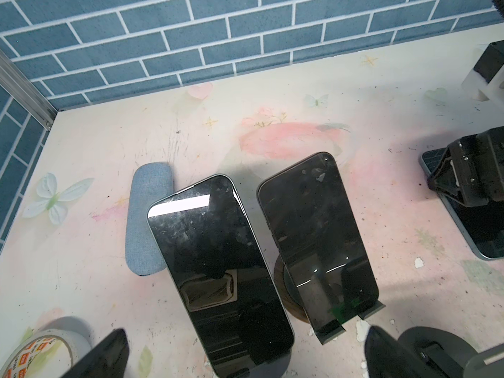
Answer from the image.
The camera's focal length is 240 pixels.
For a person facing the camera, which one is on their left, the tape roll or the dark phone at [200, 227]? Return JSON.
Answer: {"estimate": "the dark phone"}
If the tape roll switched sides relative to the gripper, would it end up on the camera's right? Return JSON.
Answer: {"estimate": "yes"}
If someone denied that the tape roll is farther from the camera than the dark phone, would they be wrong or right? Return JSON.
Answer: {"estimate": "wrong"}
